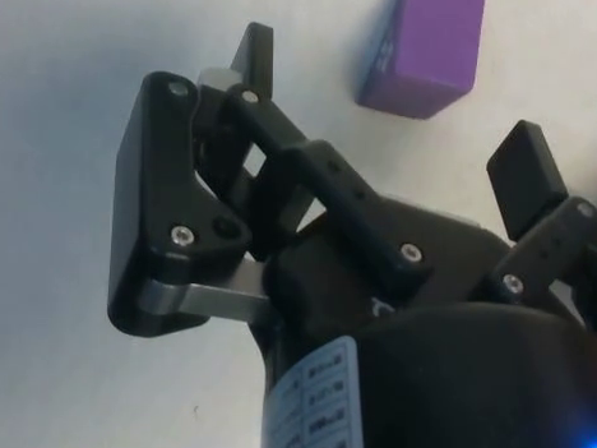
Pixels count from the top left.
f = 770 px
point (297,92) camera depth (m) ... 0.303
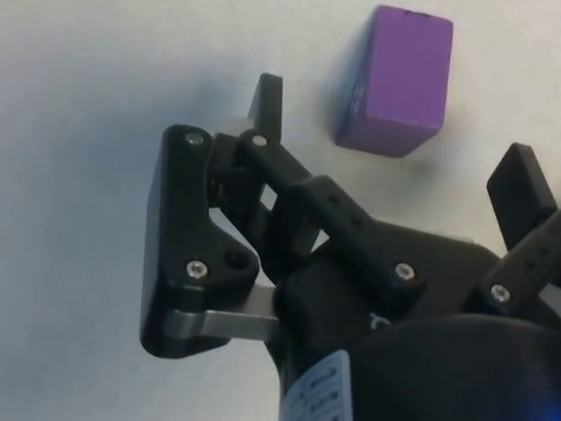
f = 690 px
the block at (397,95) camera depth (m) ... 0.245
